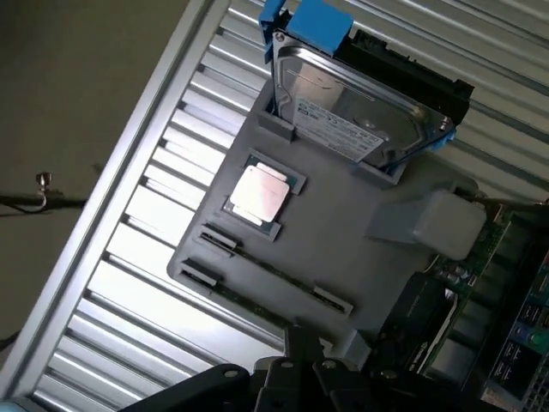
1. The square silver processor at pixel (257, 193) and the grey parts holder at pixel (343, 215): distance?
approx 8.0 centimetres
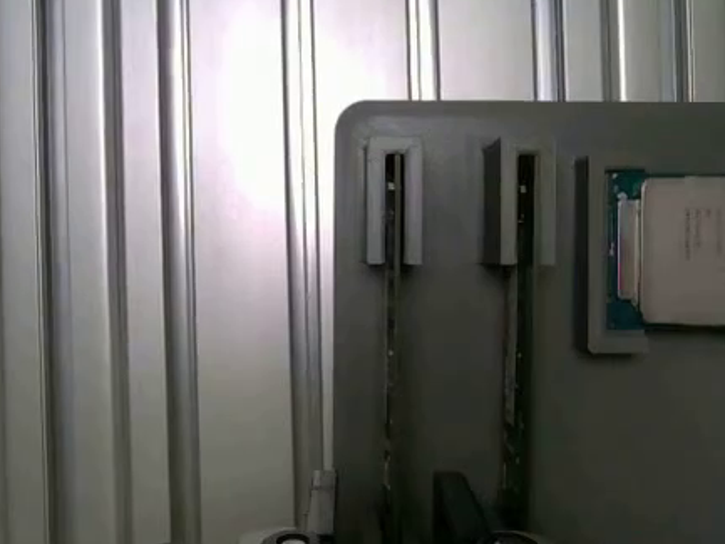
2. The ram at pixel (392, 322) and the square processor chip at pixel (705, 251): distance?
approx 9.1 centimetres
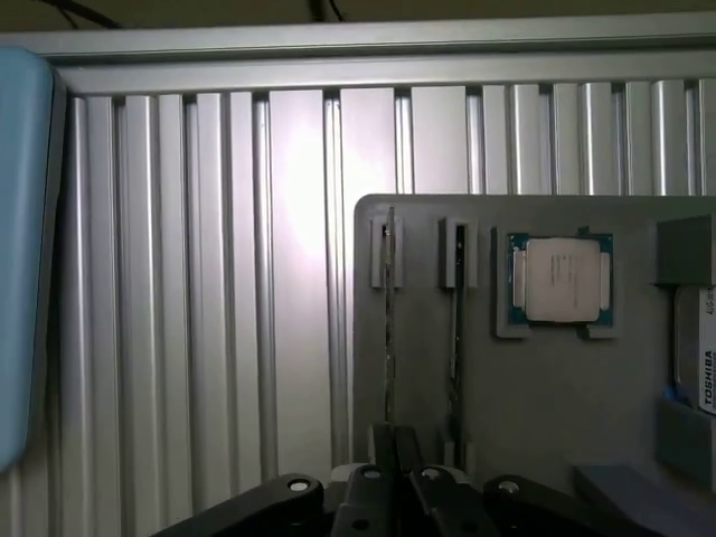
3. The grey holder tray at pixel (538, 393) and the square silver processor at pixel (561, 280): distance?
approx 6.2 centimetres
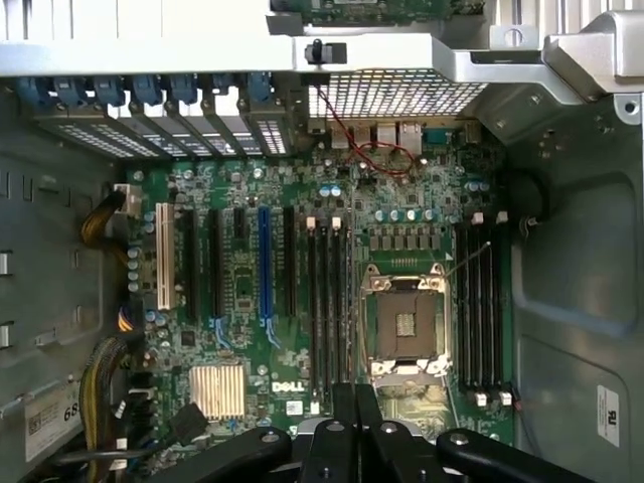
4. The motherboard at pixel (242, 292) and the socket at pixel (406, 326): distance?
approx 14.2 centimetres
